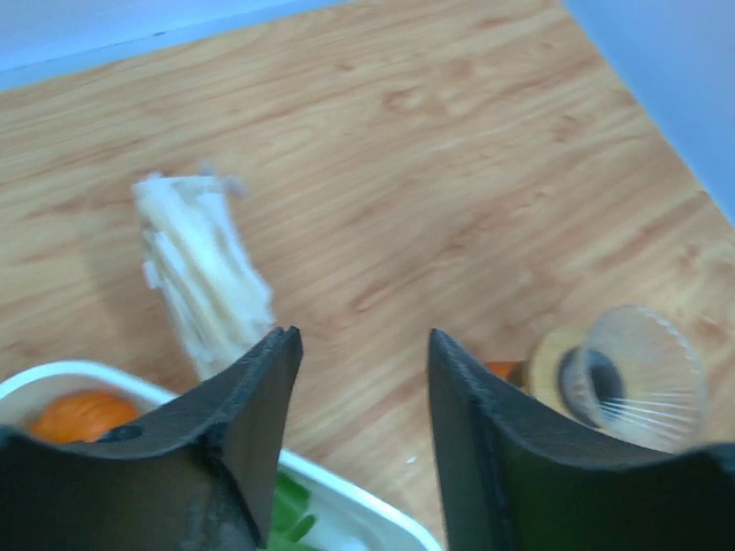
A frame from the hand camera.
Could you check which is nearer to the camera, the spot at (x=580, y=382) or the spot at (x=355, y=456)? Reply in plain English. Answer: Depth-wise, of the spot at (x=580, y=382) and the spot at (x=355, y=456), the nearer is the spot at (x=580, y=382).
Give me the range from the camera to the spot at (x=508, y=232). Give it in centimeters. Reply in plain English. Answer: From the viewpoint of this photo, the spot at (x=508, y=232) is 57.6 centimeters away.
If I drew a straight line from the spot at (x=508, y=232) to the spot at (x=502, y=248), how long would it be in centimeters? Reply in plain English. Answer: Going straight from the spot at (x=508, y=232) to the spot at (x=502, y=248) covers 2.3 centimeters.
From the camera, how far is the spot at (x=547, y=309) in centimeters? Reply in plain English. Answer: The range from the camera to the spot at (x=547, y=309) is 55.5 centimeters.
